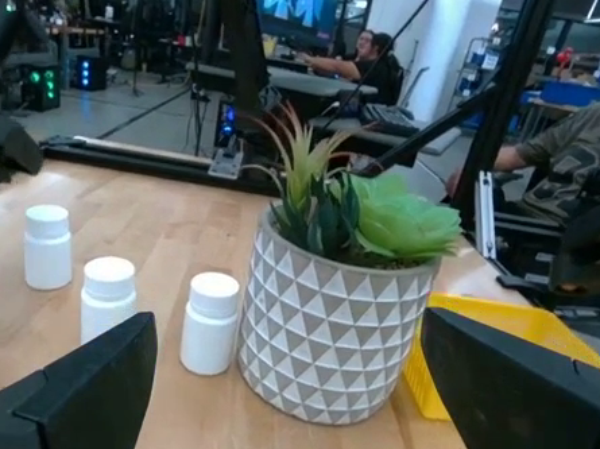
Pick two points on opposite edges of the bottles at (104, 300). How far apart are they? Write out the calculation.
True size ≈ 3.8 cm
Edge pixels: (81, 300), (136, 300)
Size in the image = 136 - 81 = 55 px
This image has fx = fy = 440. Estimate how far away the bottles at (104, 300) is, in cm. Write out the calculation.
Depth = focal length · true size / size in the image = 440 · 3.8 / 55 = 30.4 cm
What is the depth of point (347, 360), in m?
0.281
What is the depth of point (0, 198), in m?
0.564
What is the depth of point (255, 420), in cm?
30.4
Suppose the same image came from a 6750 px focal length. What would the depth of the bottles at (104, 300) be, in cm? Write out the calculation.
Depth = focal length · true size / size in the image = 6750 · 3.8 / 55 = 466.4 cm
